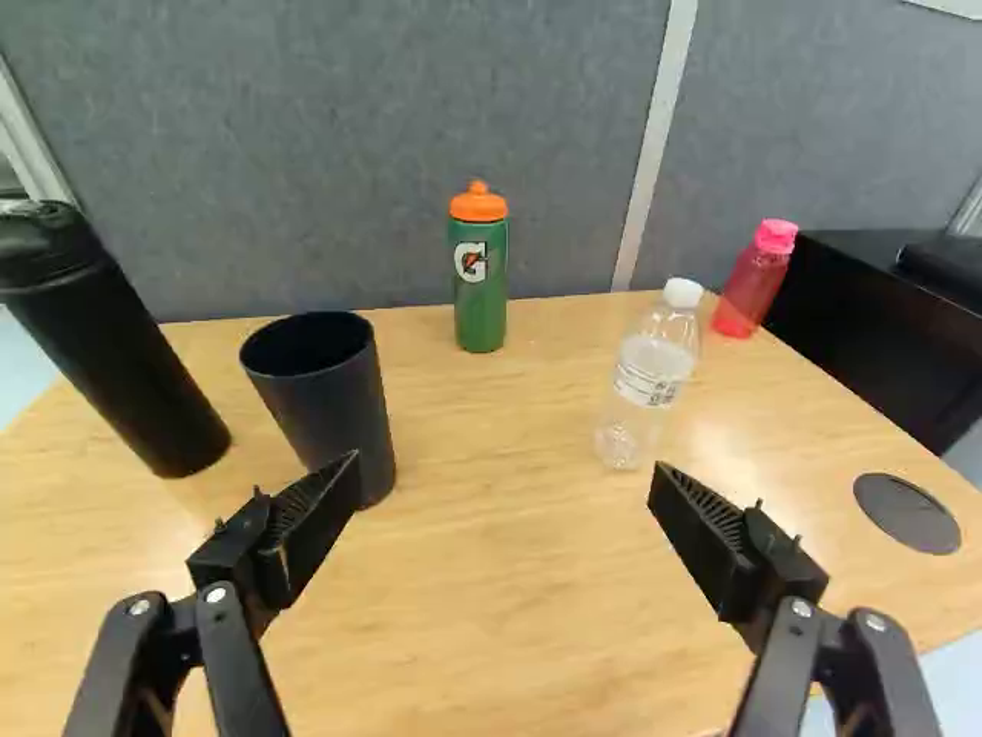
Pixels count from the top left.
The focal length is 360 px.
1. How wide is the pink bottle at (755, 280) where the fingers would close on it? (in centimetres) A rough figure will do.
Approx. 7 cm
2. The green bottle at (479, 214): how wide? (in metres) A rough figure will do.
Approx. 0.06 m
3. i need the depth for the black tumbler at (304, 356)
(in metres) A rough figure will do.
Approx. 0.31 m
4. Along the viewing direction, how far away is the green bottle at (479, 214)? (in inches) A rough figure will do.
Approx. 17 in
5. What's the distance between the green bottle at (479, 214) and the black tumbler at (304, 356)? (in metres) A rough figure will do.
Approx. 0.25 m
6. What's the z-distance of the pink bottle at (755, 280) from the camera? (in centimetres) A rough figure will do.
Approx. 53 cm
